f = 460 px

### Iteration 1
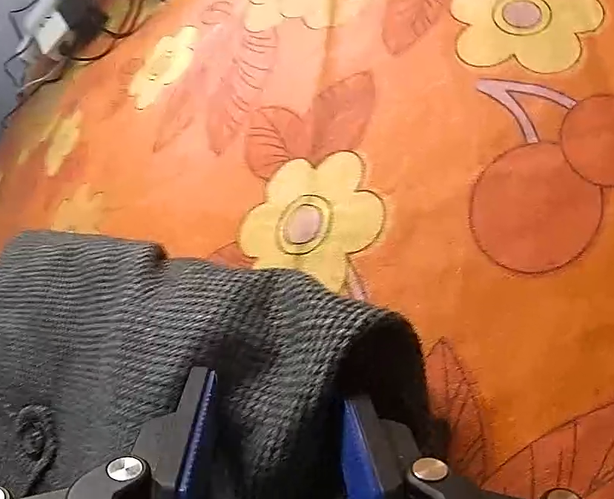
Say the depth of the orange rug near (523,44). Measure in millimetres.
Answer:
156 mm.
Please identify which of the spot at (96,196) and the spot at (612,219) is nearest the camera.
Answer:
The spot at (612,219).
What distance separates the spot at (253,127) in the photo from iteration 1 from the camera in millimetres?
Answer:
223 mm.

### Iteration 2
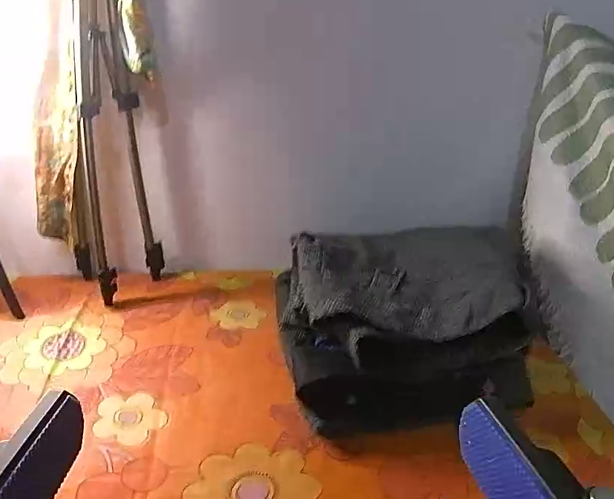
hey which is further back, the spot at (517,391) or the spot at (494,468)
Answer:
The spot at (517,391).
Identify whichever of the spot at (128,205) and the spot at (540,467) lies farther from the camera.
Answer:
The spot at (128,205).
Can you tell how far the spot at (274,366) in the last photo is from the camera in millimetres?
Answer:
459 mm.
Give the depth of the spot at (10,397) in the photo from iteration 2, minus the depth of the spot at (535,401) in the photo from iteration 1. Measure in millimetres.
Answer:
255 mm.
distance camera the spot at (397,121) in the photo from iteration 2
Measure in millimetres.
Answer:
600 mm.
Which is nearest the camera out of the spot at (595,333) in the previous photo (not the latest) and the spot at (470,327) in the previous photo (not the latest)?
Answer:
The spot at (595,333) in the previous photo (not the latest).
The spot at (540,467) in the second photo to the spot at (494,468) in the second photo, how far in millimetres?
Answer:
15 mm.
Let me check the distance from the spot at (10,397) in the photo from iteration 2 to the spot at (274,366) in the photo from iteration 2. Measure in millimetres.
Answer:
279 mm.
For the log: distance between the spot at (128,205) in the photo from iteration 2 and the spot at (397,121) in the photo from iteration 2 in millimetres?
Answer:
384 mm.
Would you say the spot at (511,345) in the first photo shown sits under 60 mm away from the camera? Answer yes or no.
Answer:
No.
